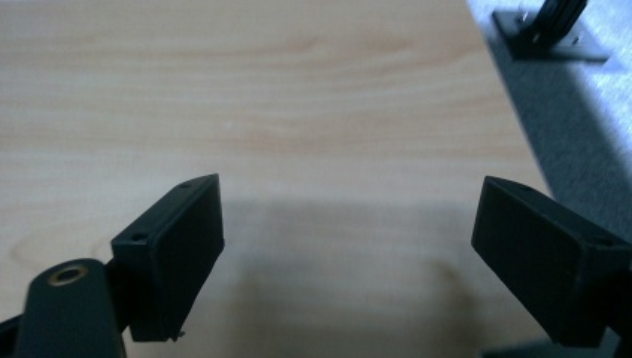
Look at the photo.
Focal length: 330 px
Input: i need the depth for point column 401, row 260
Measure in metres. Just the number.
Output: 0.112
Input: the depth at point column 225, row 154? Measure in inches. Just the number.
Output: 5.4
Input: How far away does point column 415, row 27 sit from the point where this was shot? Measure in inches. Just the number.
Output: 7.3
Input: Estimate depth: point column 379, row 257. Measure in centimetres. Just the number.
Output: 11.2
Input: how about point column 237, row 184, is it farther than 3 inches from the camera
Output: Yes
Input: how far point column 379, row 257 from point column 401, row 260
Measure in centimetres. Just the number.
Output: 0.8
